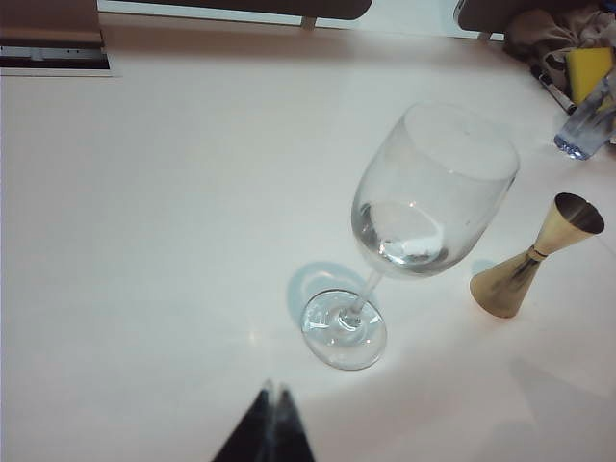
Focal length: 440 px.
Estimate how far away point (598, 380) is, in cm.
40.5
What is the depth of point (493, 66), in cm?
82.4
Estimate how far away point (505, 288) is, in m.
0.411
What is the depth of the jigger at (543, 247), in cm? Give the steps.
Physical span: about 13.3 cm
Endpoints: (482, 307), (589, 203)
Span in the image = sqrt((589 - 482)^2 + (307 - 203)^2) = 149 px
Depth = focal length * physical span / span in the image = 440 * 13.3 / 149 = 39.3 cm
